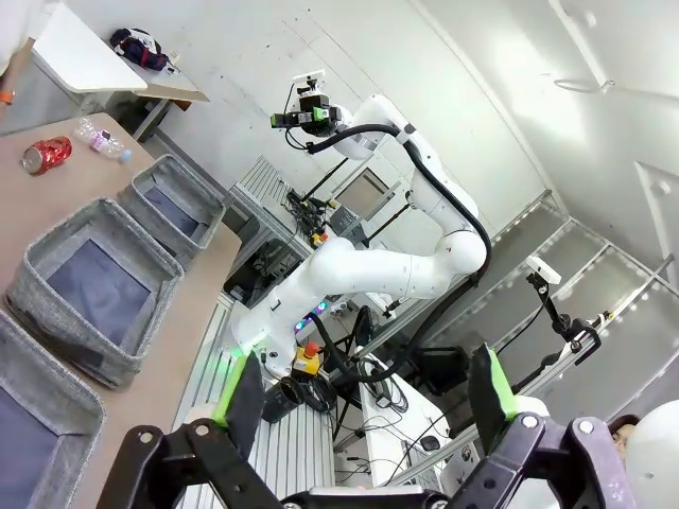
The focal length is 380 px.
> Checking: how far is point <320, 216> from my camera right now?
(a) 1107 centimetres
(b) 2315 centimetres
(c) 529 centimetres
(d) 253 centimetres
d
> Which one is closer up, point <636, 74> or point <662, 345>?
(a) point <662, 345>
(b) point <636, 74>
b
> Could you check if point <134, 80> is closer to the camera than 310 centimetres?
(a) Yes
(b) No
a
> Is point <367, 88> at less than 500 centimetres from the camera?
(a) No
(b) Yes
b
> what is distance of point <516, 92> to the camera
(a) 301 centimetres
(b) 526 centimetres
a
